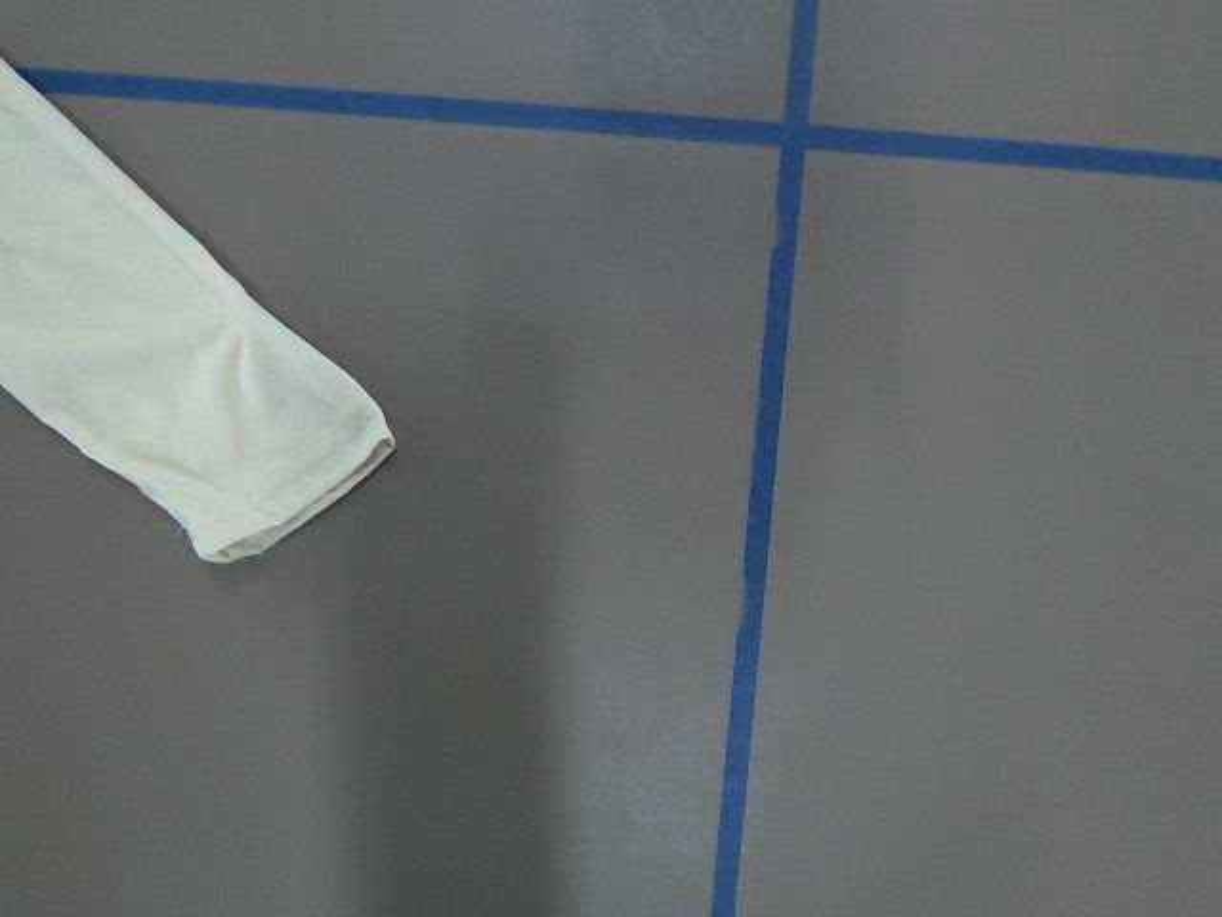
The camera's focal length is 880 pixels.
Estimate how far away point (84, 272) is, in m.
0.370
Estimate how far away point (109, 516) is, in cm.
37.4
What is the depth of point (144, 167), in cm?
37.1
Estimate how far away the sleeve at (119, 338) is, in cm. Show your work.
Physical span ~ 9.9 cm
Edges: (46, 420), (202, 248)
Span in the image = sqrt((202 - 46)**2 + (420 - 248)**2) = 232 px
Distance from the camera = focal length * physical span / span in the image = 880 * 9.9 / 232 = 37.6 cm
